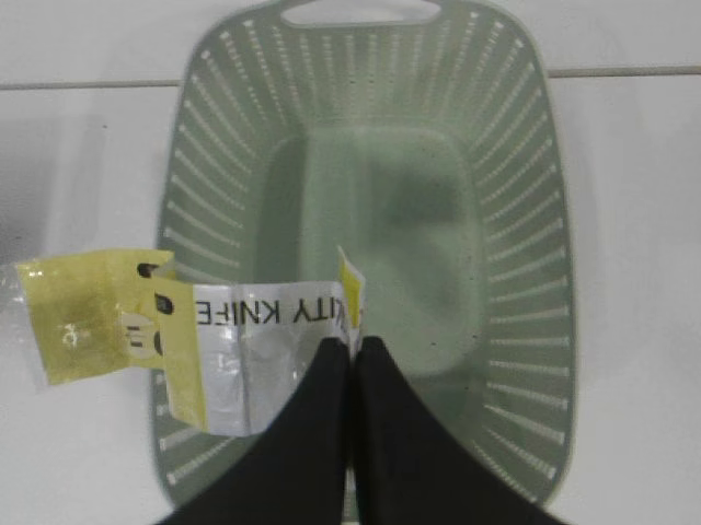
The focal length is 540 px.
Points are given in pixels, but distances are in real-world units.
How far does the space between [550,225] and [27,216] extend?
0.925 feet

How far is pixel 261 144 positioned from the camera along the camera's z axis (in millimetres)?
298

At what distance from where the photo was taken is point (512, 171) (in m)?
0.247

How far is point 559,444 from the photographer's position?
0.187 metres

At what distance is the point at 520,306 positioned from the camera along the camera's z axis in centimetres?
23.5

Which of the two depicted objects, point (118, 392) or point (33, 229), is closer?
point (118, 392)

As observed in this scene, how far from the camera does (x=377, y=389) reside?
92mm

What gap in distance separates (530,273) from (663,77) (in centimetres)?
16.9

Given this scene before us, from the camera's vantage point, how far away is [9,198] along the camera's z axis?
1.031 feet

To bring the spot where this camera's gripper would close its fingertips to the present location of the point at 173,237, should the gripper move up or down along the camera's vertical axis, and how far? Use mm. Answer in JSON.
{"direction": "up", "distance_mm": 27}

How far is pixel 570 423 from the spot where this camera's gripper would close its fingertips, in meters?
0.104

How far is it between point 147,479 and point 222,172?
6.29 inches

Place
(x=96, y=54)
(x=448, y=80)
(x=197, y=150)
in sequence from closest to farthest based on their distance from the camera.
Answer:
(x=197, y=150) < (x=448, y=80) < (x=96, y=54)

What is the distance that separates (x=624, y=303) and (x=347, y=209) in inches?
6.07

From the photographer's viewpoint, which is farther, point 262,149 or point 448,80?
point 262,149

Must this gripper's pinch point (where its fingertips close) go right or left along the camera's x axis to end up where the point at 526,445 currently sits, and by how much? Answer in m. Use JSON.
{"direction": "right", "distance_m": 0.068}

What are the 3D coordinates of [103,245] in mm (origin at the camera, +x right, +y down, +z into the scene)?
(-140, 2, 304)

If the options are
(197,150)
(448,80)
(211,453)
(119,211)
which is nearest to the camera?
(211,453)

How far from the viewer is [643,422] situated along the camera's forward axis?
0.269m

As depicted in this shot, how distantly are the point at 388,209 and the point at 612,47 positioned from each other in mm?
162

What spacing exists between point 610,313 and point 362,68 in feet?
0.588

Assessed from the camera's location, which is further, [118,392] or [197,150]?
[118,392]

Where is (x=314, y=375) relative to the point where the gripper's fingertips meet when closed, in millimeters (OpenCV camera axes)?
(-6, -1, -24)

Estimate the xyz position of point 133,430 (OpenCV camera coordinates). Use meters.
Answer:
(-0.113, 0.097, 0.280)

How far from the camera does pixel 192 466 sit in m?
0.202

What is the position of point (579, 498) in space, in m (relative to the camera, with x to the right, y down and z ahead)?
(0.110, 0.124, 0.263)

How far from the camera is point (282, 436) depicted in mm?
79
